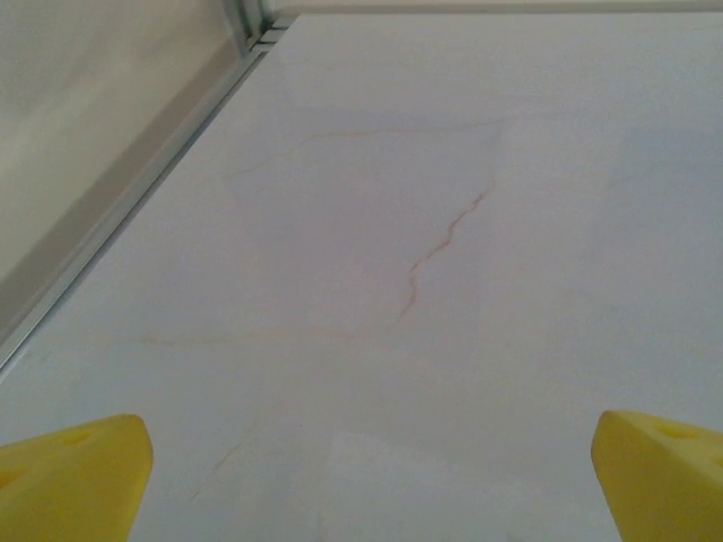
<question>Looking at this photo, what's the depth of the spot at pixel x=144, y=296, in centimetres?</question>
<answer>approx. 23.5 cm</answer>
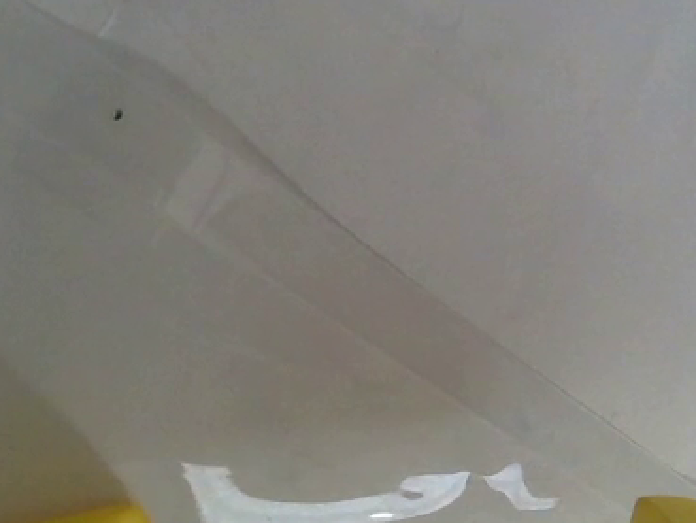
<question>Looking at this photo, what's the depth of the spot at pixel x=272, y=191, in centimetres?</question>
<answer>approx. 8.7 cm</answer>
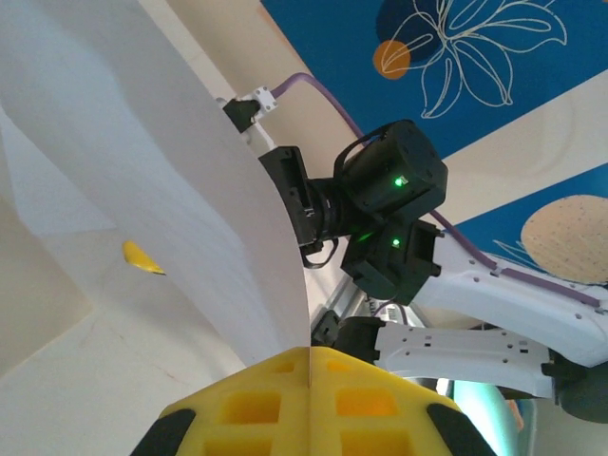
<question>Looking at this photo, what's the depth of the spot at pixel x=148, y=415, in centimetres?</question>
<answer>approx. 42.5 cm</answer>
